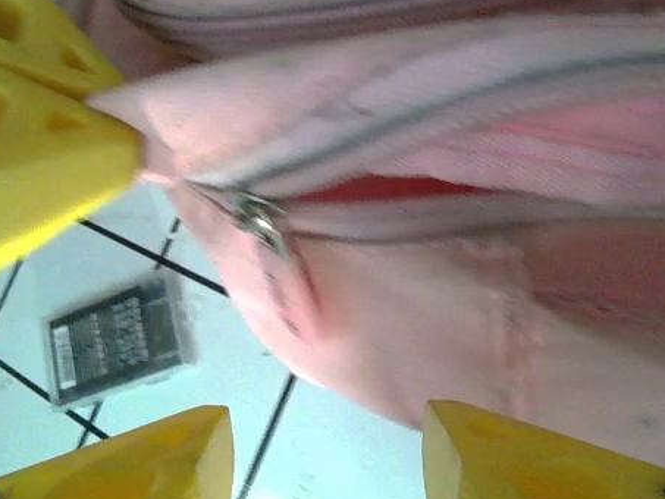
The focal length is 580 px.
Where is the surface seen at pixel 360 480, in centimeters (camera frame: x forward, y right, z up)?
(26.7, 1.2, -10.4)

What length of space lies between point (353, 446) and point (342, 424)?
1.1 centimetres

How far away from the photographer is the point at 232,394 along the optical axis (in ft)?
0.966

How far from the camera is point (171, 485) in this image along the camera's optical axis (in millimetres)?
67

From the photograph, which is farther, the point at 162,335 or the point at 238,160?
the point at 162,335

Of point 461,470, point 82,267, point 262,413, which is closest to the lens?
point 461,470

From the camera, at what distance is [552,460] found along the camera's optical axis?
0.237 ft

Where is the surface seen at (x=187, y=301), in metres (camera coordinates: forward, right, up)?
(0.311, -0.078, -0.028)

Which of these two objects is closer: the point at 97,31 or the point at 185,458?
the point at 185,458

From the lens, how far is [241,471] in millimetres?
286

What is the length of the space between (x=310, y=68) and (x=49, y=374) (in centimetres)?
30.5

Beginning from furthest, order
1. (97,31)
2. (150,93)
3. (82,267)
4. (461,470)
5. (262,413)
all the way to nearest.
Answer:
(82,267) > (262,413) > (97,31) > (150,93) > (461,470)

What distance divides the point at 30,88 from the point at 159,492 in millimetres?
68

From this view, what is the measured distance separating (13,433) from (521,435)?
0.344 meters

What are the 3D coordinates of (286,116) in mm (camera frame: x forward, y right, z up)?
(84, -7, 20)

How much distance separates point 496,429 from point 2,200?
0.082 meters

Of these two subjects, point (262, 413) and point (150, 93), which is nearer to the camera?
point (150, 93)

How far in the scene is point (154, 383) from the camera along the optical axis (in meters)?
0.310

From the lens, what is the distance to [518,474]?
7.1 centimetres

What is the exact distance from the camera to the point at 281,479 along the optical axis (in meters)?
0.279

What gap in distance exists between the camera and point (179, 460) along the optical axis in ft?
0.236

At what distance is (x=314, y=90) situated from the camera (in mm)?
81

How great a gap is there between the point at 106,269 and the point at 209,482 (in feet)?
0.919
